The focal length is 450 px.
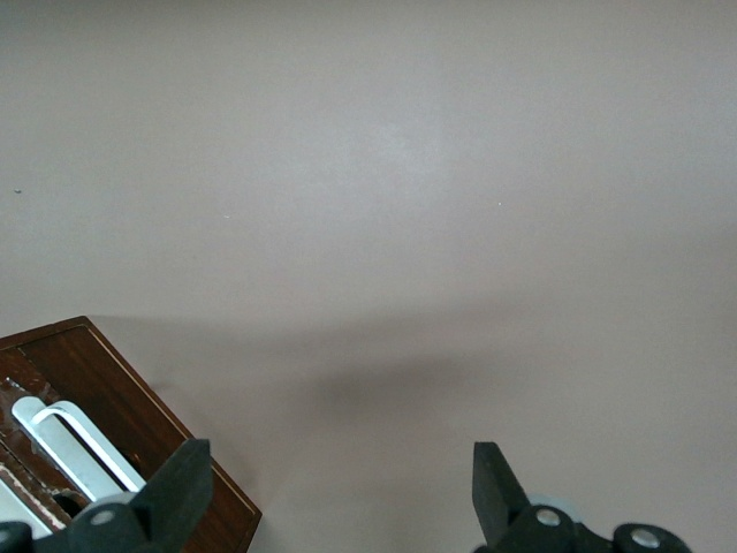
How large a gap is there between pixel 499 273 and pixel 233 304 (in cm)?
36.1

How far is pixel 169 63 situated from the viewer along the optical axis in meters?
0.564

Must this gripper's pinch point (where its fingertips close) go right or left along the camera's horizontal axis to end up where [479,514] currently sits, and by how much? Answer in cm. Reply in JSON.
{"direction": "right", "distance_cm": 4.6}

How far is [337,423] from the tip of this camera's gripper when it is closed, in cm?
49.0

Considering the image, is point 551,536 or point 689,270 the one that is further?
point 689,270

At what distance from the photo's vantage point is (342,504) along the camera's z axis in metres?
0.647

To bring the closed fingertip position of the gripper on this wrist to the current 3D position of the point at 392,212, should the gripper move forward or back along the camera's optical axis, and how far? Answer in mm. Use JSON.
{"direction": "forward", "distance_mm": 422}

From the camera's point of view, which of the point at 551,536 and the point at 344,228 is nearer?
the point at 551,536

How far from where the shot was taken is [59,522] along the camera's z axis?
40.0 centimetres

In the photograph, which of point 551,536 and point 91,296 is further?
point 91,296

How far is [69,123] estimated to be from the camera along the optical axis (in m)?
0.575

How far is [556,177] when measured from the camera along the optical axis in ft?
1.900

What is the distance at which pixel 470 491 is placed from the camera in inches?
25.08

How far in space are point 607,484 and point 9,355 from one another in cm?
77.9

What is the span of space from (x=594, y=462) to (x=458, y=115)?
0.515m

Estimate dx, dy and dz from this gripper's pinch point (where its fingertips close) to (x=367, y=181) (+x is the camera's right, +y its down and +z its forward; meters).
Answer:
(0.007, -0.183, 0.416)

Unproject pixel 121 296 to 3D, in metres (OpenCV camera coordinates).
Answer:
(-0.341, 0.019, 0.606)

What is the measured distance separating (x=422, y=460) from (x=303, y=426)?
6.94 inches

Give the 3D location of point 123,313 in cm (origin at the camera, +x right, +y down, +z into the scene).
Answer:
(-34.0, 4.3, 60.9)

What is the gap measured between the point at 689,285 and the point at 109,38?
82.7 cm

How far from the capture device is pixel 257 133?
57.7 centimetres

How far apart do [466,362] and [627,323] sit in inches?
8.80

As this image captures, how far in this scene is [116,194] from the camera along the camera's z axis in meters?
0.586

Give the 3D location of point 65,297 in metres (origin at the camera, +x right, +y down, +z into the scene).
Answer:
(-0.418, 0.021, 0.605)

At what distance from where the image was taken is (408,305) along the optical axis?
0.608m
